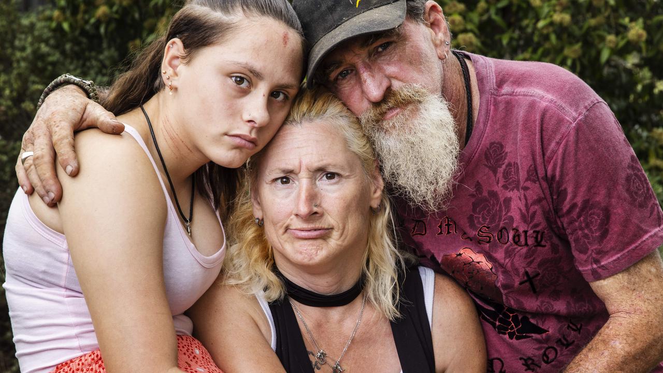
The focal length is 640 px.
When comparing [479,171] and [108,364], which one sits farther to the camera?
[479,171]

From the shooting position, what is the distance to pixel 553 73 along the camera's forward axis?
9.02 ft

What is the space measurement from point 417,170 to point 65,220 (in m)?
1.46

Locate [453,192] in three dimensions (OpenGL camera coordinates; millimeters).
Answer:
(544, -29, -2854)

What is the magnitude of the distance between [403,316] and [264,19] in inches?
55.6

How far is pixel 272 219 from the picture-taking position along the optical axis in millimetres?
2656

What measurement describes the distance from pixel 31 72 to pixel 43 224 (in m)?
3.68

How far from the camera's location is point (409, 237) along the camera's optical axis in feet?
9.97

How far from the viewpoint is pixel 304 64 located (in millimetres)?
2562

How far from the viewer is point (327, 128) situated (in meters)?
2.66

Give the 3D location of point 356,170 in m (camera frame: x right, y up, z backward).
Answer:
(0.11, 0.07, -2.70)

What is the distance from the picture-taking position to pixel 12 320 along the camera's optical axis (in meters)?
2.47

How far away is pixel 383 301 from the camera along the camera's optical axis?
9.37ft

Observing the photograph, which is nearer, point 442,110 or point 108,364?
point 108,364

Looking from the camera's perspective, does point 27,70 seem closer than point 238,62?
No

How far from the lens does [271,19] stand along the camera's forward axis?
93.1 inches

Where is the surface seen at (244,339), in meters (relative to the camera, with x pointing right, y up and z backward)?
(-0.36, -0.62, -2.62)

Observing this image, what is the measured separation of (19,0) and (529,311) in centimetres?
541

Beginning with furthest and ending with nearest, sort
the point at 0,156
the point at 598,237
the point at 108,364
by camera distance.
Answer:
the point at 0,156
the point at 598,237
the point at 108,364

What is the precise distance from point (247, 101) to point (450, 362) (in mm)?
1429

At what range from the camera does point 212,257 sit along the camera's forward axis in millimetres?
2514

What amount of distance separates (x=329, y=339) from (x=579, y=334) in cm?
113

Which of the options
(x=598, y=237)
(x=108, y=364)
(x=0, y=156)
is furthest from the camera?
(x=0, y=156)
